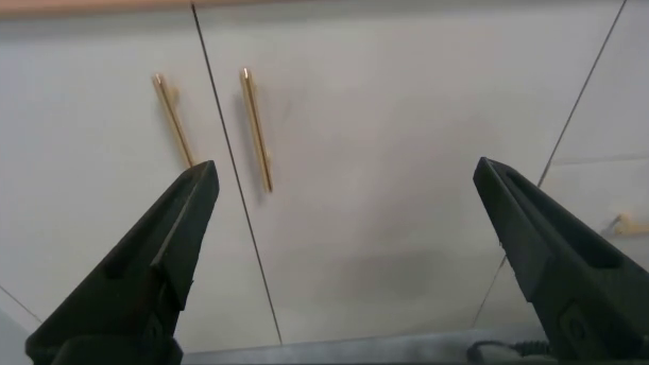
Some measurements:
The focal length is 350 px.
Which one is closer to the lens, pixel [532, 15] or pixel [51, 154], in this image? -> pixel [532, 15]
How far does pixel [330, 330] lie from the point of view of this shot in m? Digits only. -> 0.709
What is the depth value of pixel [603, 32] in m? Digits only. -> 0.326
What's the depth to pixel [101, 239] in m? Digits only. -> 0.451
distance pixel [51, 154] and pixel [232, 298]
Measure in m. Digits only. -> 0.347
